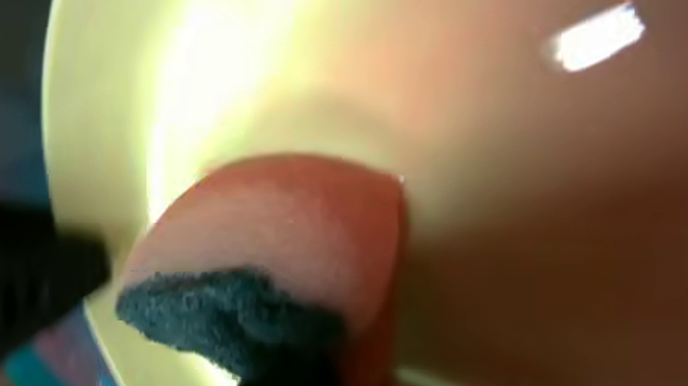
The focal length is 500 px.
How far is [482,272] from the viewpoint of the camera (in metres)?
0.08

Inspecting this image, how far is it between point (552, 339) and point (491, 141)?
3.3cm

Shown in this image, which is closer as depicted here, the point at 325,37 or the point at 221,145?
the point at 325,37

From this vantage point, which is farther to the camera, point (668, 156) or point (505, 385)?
point (505, 385)

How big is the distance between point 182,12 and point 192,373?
94 millimetres

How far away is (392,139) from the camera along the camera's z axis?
81 mm

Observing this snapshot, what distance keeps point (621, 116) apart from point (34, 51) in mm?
134

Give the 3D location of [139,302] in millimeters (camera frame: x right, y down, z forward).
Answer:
(-42, 22, 96)

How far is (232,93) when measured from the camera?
0.309ft

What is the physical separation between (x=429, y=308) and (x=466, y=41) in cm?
4.7

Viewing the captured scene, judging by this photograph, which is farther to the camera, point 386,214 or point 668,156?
point 386,214

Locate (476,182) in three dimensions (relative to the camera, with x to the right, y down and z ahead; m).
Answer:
(0.020, -0.002, 0.077)

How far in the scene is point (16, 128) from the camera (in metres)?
0.15

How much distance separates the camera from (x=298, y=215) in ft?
0.29

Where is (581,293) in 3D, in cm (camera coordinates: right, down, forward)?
(3.4, 1.5, 7.6)

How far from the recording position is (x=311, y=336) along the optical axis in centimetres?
8.7

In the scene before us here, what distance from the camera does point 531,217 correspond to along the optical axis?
0.07 metres

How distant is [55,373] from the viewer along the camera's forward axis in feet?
0.74

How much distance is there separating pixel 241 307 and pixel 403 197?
3.5cm

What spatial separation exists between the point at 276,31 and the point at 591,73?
0.157ft

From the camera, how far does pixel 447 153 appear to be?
0.08 meters
